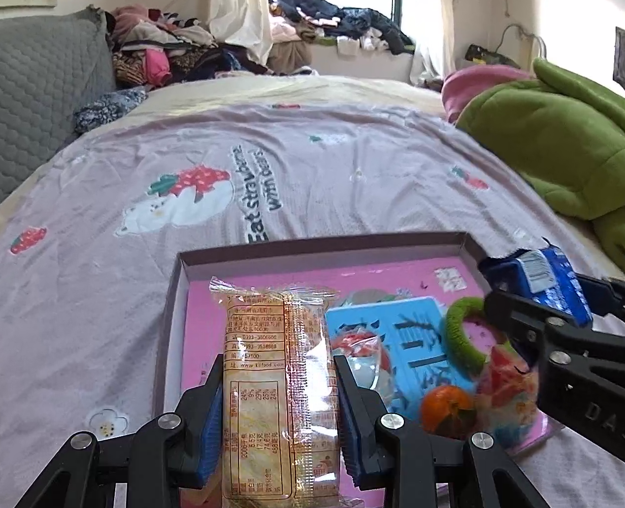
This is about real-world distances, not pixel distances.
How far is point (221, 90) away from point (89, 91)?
55.8 centimetres

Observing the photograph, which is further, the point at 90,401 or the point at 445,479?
the point at 90,401

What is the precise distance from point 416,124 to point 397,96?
1.590ft

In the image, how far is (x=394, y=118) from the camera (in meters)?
0.669

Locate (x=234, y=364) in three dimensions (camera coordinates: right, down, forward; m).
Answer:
(-0.025, 0.036, 0.092)

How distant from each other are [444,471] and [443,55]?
9.333 feet

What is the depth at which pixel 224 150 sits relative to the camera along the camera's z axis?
1.573 feet

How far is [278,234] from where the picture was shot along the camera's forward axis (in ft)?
1.062

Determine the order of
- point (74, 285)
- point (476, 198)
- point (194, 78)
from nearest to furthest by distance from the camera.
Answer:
point (74, 285), point (476, 198), point (194, 78)

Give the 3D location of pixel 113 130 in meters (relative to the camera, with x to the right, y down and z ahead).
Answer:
(-0.503, -0.337, 0.619)

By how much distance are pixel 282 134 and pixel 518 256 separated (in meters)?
0.493

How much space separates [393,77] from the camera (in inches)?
94.02

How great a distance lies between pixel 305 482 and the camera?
2.74 inches

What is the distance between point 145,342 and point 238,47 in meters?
2.072

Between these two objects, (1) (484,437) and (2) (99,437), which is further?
(2) (99,437)

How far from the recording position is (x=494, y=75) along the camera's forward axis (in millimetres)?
551

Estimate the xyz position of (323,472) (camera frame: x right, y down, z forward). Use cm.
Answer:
(0.5, 6.3, 7.2)

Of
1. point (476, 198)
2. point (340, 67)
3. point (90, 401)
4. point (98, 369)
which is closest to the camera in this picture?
point (90, 401)

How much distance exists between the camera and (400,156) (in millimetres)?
493

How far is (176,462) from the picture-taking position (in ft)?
0.183

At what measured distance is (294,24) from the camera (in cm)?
199.2

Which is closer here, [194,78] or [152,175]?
[152,175]

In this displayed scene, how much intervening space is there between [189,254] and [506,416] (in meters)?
0.277
